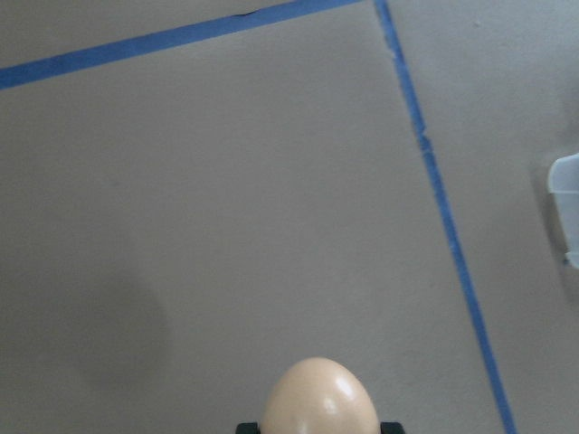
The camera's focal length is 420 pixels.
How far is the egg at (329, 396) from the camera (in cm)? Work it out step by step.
Real size ~ 3.7 cm
Opposite edges: (270, 396), (368, 396)
Apparent size = 368 - 270 = 98 px
Depth = focal length * real size / apparent size = 420 * 3.7 / 98 = 15.9 cm
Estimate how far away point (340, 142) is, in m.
0.278
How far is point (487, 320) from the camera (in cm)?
31.8
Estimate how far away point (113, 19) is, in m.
0.230
